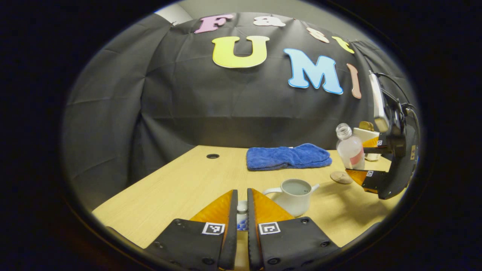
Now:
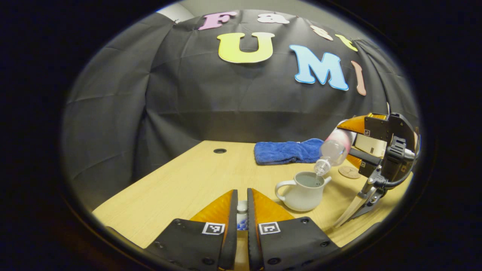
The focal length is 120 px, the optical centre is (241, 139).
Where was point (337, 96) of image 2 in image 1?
[331, 100]
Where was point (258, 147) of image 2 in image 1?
[251, 152]
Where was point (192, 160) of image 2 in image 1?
[185, 165]
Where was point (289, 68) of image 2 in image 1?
[283, 73]
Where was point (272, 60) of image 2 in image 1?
[266, 65]
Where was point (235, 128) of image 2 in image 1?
[229, 133]
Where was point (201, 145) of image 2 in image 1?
[195, 150]
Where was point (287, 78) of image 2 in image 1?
[281, 82]
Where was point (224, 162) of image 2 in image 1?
[217, 167]
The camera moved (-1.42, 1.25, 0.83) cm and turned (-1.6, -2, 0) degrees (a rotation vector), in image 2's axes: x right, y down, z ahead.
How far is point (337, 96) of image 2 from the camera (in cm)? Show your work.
Same point in image 1: (331, 100)
Lens distortion: too large to triangulate
Depth by eye ≈ 51.5 cm
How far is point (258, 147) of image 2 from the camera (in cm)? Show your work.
Same point in image 1: (251, 152)
Lens distortion: small
With the camera's turn undone = (251, 152) rotated by (1.6, 2, 0) degrees = (255, 149)
Parallax in x = 255 - 258 = -3 px, too small to triangulate
Depth by eye ≈ 50.5 cm
